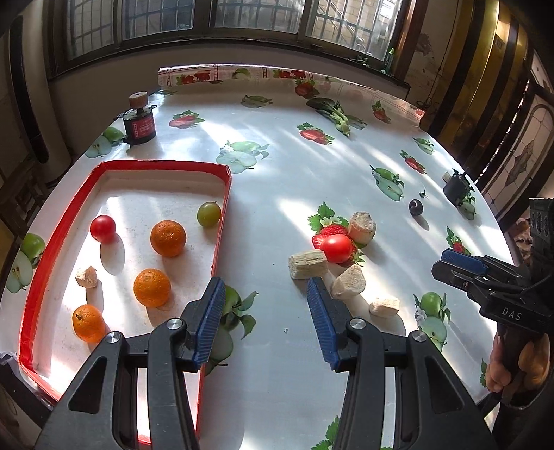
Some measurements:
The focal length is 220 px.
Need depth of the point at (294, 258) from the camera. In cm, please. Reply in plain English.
The distance between the lens and the point at (294, 258) is 20.6 centimeters.
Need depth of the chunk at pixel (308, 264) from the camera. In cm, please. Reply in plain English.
The distance between the lens and the chunk at pixel (308, 264) is 20.2 centimeters.
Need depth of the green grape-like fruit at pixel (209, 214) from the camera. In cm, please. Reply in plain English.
The distance between the lens and the green grape-like fruit at pixel (209, 214) is 22.1 centimeters.
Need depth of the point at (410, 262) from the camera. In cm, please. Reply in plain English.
The distance between the lens and the point at (410, 262) is 25.7 centimeters.
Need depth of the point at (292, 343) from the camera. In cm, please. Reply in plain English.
The distance between the lens and the point at (292, 343) is 17.6 centimeters.
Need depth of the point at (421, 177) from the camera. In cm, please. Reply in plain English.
The distance between the lens and the point at (421, 177) is 41.2 centimeters.
